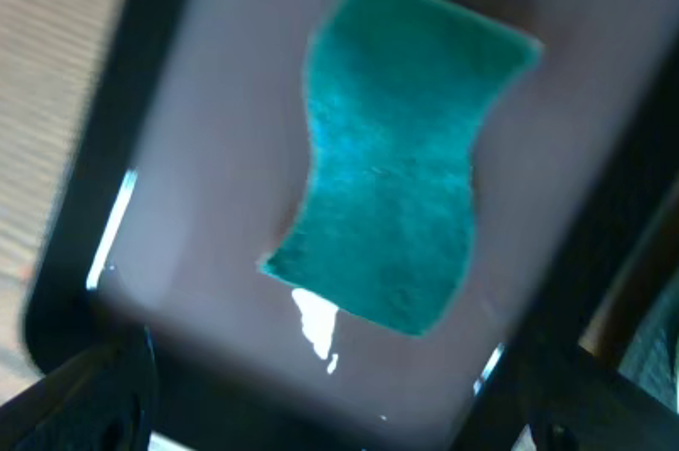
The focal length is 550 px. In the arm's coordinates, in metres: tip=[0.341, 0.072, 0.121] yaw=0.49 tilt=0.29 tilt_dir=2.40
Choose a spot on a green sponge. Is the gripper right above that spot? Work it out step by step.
Green sponge: at (396, 177)
Spot straight below the gripper: (365, 201)
Error right in the image ≈ 0.011 m
Error up in the image ≈ 0.009 m
Image right, in the arm's axes = (cos(yaw), sin(yaw)) = (cos(0.49), sin(0.49)) = (0.882, 0.471)
Image up, in the arm's axes = (-sin(yaw), cos(yaw)) = (-0.471, 0.882)
Move = error right × image right + error up × image up = 0.011 × (0.882, 0.471) + 0.009 × (-0.471, 0.882) = (0.005, 0.013) m
New position = tip + move = (0.341, 0.072) + (0.005, 0.013) = (0.346, 0.085) m
Distance to move = √(0.005² + 0.013²) = 0.014 m
Lined up (within 0.02 m)? 0.014 < 0.02, so yes
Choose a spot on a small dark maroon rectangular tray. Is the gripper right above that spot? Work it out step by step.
Small dark maroon rectangular tray: at (216, 109)
Spot straight below the gripper: (365, 201)
Error right in the image ≈ -0.063 m
Error up in the image ≈ 0.030 m
Image right, in the arm's axes = (cos(yaw), sin(yaw)) = (cos(0.49), sin(0.49)) = (0.882, 0.471)
Image up, in the arm's axes = (-sin(yaw), cos(yaw)) = (-0.471, 0.882)
Move = error right × image right + error up × image up = -0.063 × (0.882, 0.471) + 0.030 × (-0.471, 0.882) = (-0.070, -0.003) m
New position = tip + move = (0.341, 0.072) + (-0.070, -0.003) = (0.271, 0.069) m
Distance to move = √((-0.070)² + (-0.003)²) = 0.070 m
Lined up (within 0.02 m)? 0.070 ≥ 0.02, so no
